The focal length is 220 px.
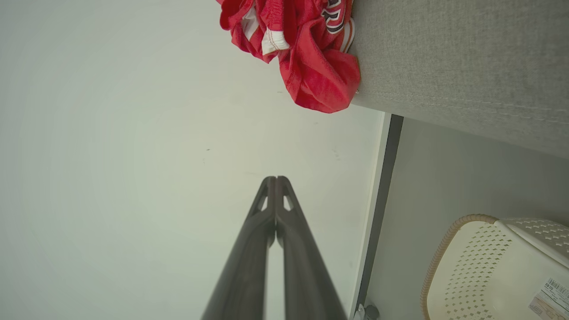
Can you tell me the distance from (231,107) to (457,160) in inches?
23.43

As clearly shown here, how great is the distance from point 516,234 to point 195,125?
70.1cm

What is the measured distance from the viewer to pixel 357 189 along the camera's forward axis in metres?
0.771

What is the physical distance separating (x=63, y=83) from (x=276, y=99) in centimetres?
54.5

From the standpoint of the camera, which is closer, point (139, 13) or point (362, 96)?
point (362, 96)

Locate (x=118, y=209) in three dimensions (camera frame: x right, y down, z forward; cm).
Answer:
(-52.1, 10.5, 69.2)

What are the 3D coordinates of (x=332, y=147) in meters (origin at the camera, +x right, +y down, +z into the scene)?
(0.164, -0.093, 0.695)

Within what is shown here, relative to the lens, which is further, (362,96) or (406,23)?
(362,96)

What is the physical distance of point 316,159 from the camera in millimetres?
705

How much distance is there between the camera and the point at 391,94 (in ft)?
0.784

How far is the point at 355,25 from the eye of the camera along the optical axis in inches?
9.48

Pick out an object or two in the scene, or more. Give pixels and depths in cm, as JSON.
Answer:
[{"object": "seat", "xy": [462, 66], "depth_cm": 13.8}, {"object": "clothing", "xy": [306, 49], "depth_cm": 23.5}]

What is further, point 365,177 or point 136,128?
point 365,177

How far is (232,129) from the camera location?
0.635 m

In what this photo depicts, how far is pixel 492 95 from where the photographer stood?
130 millimetres

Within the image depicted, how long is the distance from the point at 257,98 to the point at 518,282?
72.1 cm

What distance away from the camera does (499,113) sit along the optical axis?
13.6 centimetres

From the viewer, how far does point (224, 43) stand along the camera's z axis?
0.546 metres
